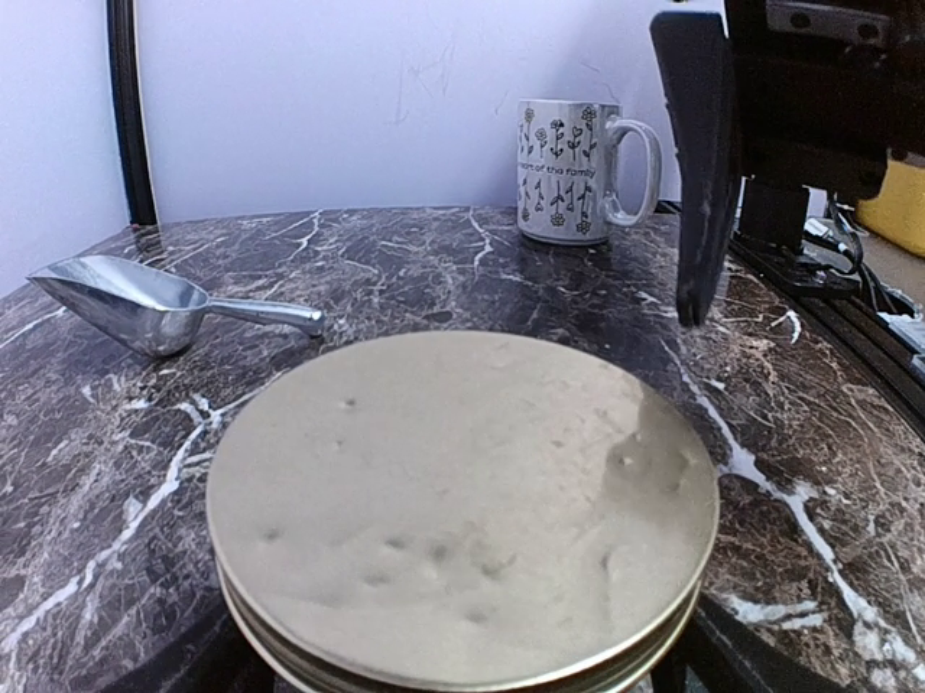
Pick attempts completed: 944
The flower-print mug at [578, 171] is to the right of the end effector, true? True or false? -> true
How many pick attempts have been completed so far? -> 944 pick attempts
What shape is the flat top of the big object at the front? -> Round, like a disc
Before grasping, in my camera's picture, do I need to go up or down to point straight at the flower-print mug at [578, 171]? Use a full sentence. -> Aiming the end effector at the flower-print mug at [578, 171] requires, in the camera image, a move up.
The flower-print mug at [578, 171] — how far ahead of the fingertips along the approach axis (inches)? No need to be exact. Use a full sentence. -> Ignoring sideways offset, the flower-print mug at [578, 171] is ahead of the fingertips along the gripper's axis by 13 inches.
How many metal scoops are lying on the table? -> One
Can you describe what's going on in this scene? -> A dark, marble-patterned table holds a metal scoop on the left and a white mug with a floral design near the back. A large, dented, pale metallic disc-like object fills the foreground, and dark mechanical parts come in from the upper right. Behind the table are plain pale walls, with some cables visible on the right.
